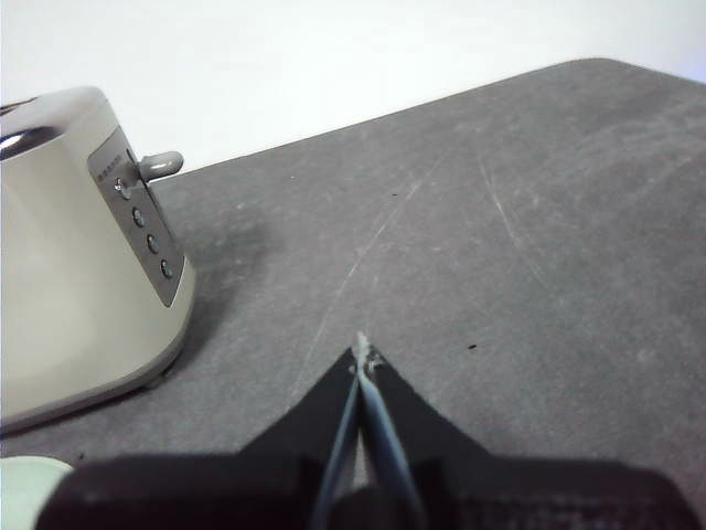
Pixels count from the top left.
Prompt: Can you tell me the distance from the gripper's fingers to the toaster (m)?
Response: 0.227m

